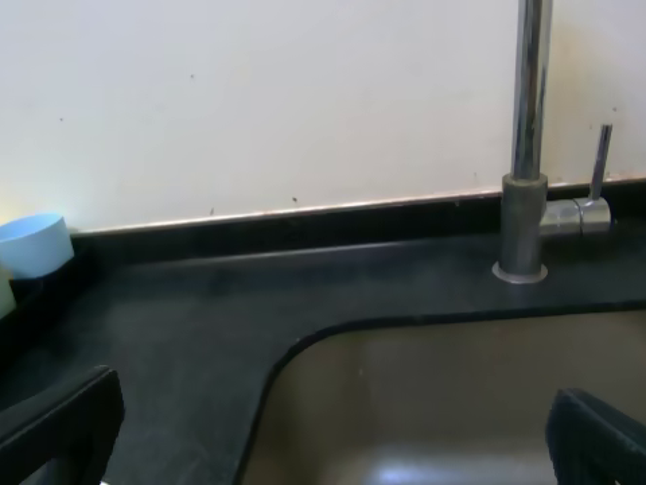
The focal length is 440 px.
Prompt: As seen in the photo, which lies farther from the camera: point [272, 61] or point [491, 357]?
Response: Point [272, 61].

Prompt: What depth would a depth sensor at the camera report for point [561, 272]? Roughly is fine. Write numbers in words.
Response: Thirty-eight centimetres.

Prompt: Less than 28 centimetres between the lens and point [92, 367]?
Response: No.

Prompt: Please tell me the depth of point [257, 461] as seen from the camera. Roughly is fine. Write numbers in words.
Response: Twenty-seven centimetres.

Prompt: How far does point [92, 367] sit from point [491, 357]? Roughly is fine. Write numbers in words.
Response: Thirty-two centimetres.

